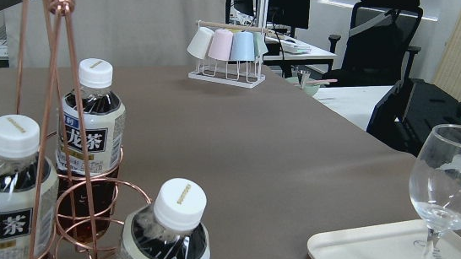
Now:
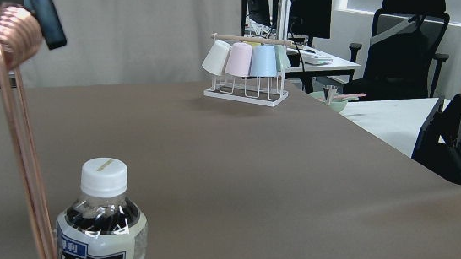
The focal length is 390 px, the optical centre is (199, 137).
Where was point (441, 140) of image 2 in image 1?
[396, 119]
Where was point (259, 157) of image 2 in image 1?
[235, 128]
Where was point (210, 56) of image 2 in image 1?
[195, 42]
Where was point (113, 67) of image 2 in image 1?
[102, 51]
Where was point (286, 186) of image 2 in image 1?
[257, 151]
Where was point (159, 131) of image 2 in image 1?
[148, 106]
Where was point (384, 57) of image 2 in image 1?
[361, 49]
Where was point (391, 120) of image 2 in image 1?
[358, 103]
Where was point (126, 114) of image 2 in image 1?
[117, 92]
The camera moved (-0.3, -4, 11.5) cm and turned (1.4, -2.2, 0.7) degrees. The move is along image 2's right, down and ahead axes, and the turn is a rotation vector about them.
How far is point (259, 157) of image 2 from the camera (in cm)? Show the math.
In image 1: (235, 128)
Lens distortion: small
Corrected for the turn = (235, 128) rotated by (-1.4, 2.2, -0.7) degrees = (250, 137)
Parallax in y = 137 − 157 = -20 px
Pixels from centre = 137 − 137 = 0 px
Depth = (focal length × move down − pixels from centre × move ahead) / parallax = (390 × (-4) − 0 × 11.5) / (-20) = (-1560 − 0) / (-20) = -1560 / (-20) = 78.0 cm
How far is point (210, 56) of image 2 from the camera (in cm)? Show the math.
In image 1: (195, 42)
Lens distortion: small
Corrected for the turn = (195, 42) rotated by (-1.4, 2.2, -0.7) degrees = (209, 52)
Parallax in y = 52 − 56 = -4 px, too small to triangulate
Estimated depth ≈ 113.1 cm
